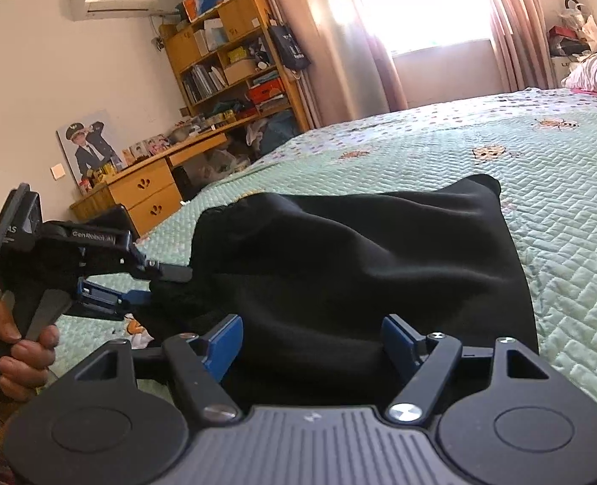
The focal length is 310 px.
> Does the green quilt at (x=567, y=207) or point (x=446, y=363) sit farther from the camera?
green quilt at (x=567, y=207)
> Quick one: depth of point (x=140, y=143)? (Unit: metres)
2.14
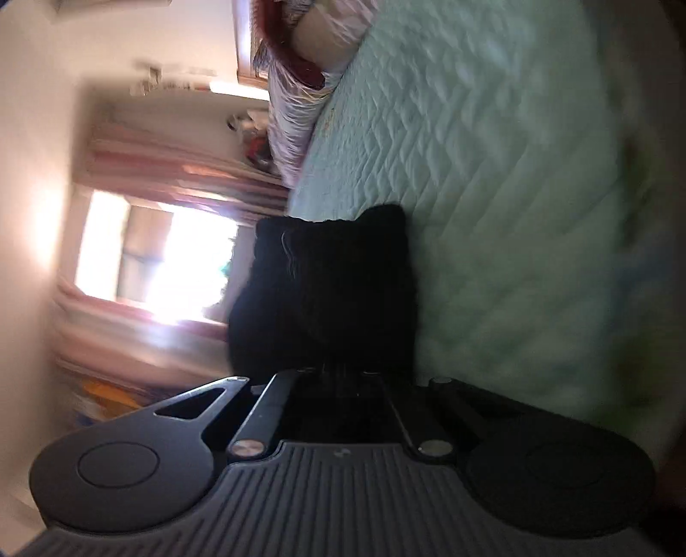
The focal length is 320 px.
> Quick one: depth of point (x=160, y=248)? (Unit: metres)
2.50
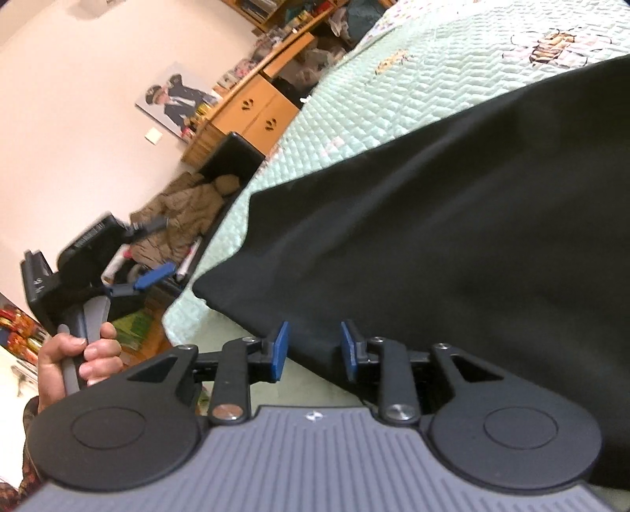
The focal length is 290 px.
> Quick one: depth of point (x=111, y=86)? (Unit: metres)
1.29
